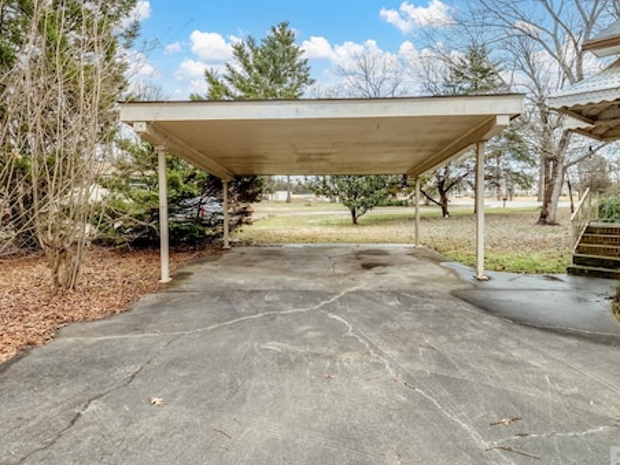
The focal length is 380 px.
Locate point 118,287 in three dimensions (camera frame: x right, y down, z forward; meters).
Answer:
(-3.32, 0.92, 6.81)

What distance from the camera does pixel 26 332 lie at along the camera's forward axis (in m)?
4.58

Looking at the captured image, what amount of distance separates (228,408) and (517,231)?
1478 centimetres

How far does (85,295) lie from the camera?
6.20 metres

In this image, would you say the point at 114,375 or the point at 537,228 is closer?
the point at 114,375

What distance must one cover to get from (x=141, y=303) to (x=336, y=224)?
1446 cm

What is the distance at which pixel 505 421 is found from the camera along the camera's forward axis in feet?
9.21

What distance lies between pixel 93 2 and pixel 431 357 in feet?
23.6

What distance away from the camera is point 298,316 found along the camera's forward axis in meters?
5.11

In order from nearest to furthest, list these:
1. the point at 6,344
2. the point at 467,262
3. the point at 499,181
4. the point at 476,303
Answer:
the point at 6,344
the point at 476,303
the point at 467,262
the point at 499,181

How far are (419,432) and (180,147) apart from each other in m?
6.56

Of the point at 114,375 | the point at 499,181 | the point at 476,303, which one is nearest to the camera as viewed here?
the point at 114,375

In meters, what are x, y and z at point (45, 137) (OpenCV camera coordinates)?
(-4.02, -1.46, 5.77)

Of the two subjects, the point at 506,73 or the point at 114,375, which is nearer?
the point at 114,375

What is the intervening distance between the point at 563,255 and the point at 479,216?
416 centimetres

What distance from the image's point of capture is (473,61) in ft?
55.8

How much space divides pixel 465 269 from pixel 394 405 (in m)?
5.63

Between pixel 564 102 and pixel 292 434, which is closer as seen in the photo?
pixel 292 434

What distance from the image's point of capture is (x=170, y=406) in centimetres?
303

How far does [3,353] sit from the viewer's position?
401 centimetres

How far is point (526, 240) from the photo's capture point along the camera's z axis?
12.3 metres

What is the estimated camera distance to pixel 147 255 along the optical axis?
10338mm

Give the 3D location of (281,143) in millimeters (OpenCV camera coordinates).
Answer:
(-597, -1932, 8061)
